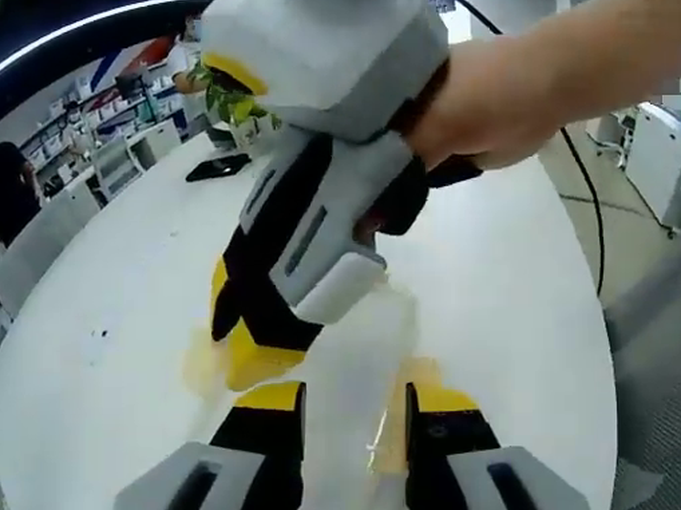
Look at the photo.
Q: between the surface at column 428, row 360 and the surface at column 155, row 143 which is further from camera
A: The surface at column 155, row 143.
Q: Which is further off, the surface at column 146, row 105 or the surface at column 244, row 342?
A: The surface at column 146, row 105.
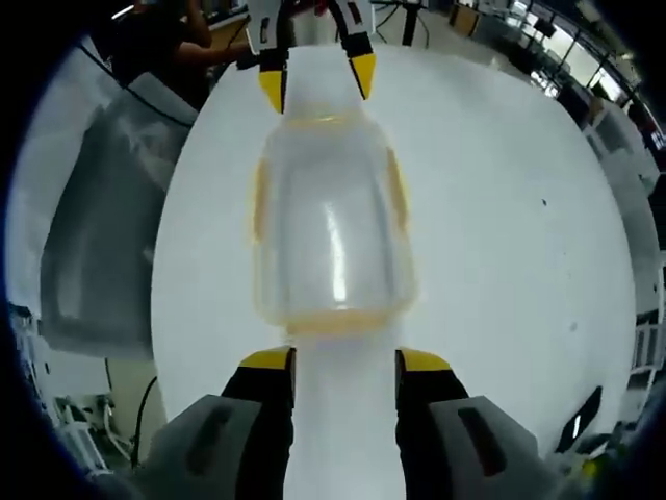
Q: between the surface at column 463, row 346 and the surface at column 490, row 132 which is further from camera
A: The surface at column 490, row 132.
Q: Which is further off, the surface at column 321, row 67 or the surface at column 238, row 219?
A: The surface at column 321, row 67.
